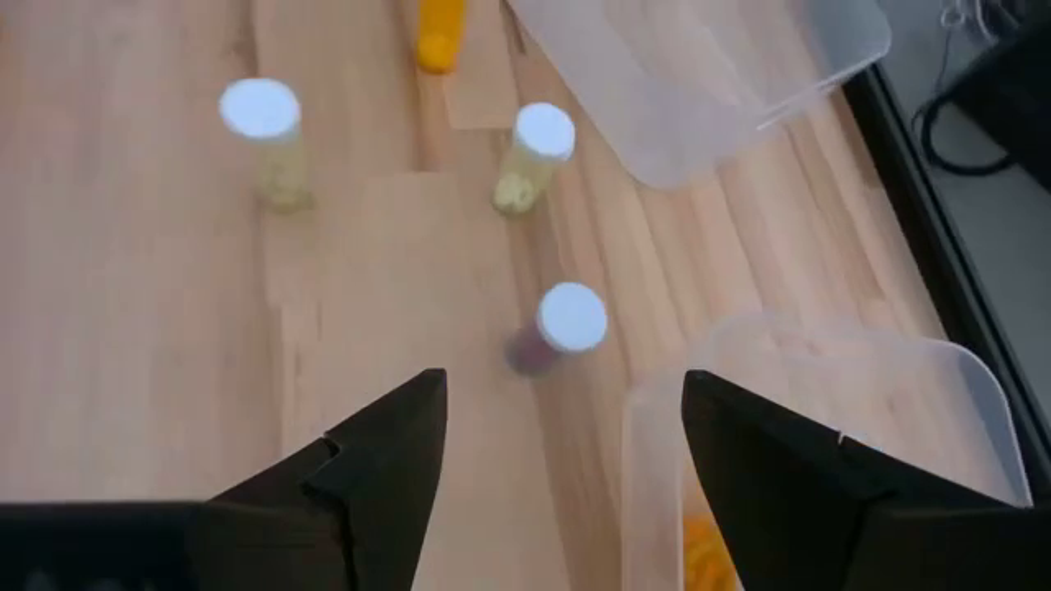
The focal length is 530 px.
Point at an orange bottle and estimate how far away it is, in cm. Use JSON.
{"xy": [436, 43], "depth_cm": 27.7}
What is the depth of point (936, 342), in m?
0.318
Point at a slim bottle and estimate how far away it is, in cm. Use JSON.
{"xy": [257, 104], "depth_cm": 19.2}
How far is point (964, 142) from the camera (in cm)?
179.1
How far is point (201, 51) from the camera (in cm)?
26.0
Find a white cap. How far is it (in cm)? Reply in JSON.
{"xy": [570, 314], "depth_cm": 19.8}
